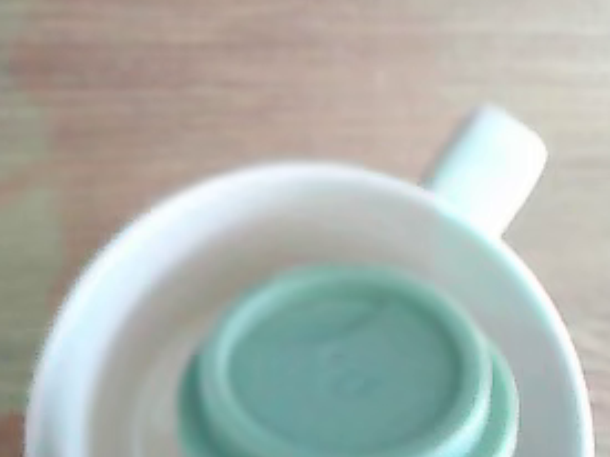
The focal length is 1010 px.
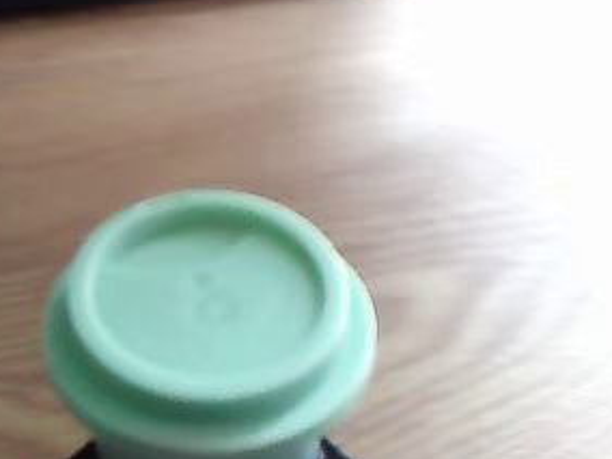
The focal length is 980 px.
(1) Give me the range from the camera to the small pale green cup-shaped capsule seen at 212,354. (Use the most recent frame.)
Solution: 0.086 m
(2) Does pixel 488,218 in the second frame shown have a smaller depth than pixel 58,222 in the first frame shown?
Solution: no
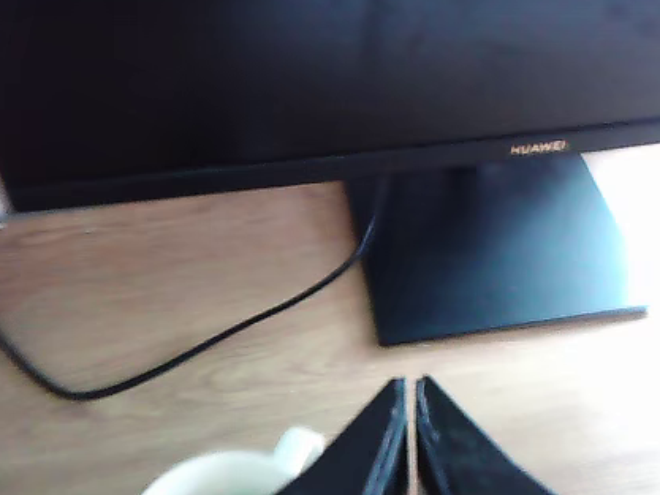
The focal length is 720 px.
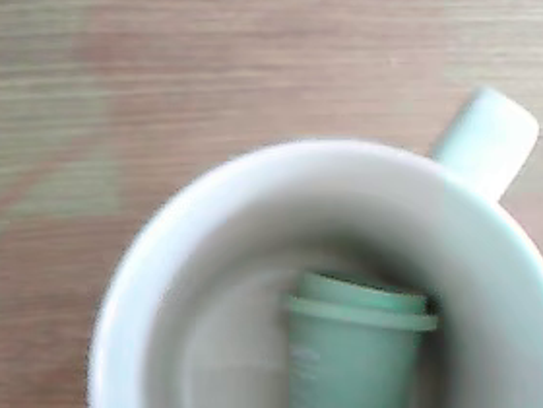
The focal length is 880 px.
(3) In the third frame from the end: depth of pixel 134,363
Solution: 0.083 m
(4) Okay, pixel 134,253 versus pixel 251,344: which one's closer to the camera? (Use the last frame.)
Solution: pixel 134,253
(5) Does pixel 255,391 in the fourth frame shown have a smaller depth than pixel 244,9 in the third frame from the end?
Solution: yes
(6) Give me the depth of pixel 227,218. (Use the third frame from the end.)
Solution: 0.096 m
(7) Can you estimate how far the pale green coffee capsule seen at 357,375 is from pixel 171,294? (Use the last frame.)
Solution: 0.047 m
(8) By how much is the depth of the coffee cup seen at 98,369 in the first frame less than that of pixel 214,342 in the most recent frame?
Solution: 0.054 m
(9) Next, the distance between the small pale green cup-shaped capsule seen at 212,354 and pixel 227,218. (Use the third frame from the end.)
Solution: 0.016 m
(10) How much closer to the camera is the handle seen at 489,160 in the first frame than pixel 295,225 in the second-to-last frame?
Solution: 0.337 m
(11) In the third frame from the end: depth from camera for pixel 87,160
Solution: 0.298 m
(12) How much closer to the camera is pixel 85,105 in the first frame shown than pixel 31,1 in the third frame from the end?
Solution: 0.094 m
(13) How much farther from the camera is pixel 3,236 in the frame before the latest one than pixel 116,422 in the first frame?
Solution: 0.306 m
